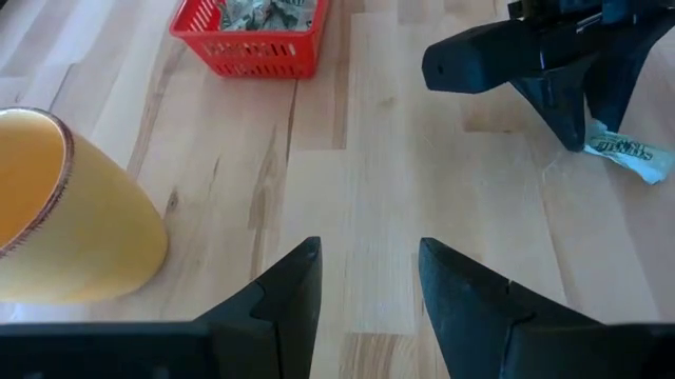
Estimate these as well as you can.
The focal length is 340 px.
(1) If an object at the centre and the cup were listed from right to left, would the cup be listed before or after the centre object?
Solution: after
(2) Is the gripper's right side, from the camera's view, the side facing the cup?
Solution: no
